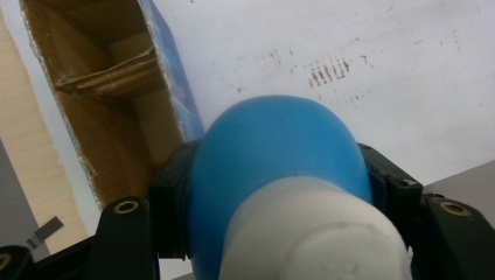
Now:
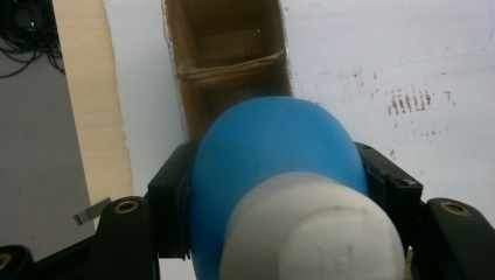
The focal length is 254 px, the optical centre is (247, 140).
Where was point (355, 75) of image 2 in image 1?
[271, 54]
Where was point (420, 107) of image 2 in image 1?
[340, 75]
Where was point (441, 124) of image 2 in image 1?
[363, 88]
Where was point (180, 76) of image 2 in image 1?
[61, 88]
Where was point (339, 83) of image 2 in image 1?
[257, 65]
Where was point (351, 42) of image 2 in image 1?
[262, 23]
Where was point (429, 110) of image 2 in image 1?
[348, 76]
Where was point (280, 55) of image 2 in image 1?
[151, 51]
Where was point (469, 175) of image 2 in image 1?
[398, 132]
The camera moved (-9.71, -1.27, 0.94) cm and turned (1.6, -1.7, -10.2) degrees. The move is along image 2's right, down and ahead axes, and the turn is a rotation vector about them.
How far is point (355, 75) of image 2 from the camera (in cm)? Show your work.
Same point in image 1: (271, 54)
Lens distortion: small
Corrected for the turn = (271, 54) rotated by (-1.6, 1.7, 10.2) degrees = (293, 68)
Parallax in x = 293 - 355 = -62 px
Pixels from centre = 293 - 247 = 46 px
Depth = (focal length * move right - pixels from centre * move ahead) / parallax = (254 * (-9.71) - 46 * 0.94) / (-62) = (-2466.34 - 43.24) / (-62) = -2509.58 / (-62) = 40.5 cm
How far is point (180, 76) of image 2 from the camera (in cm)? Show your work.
Same point in image 1: (61, 88)
Lens distortion: small
Corrected for the turn = (61, 88) rotated by (-1.6, 1.7, 10.2) degrees = (85, 66)
Parallax in x = 85 - 180 = -95 px
Pixels from centre = 85 - 247 = -162 px
Depth = (focal length * move right - pixels from centre * move ahead) / parallax = (254 * (-9.71) - (-162) * 0.94) / (-95) = (-2466.34 - (-152.28)) / (-95) = -2314.06 / (-95) = 24.4 cm
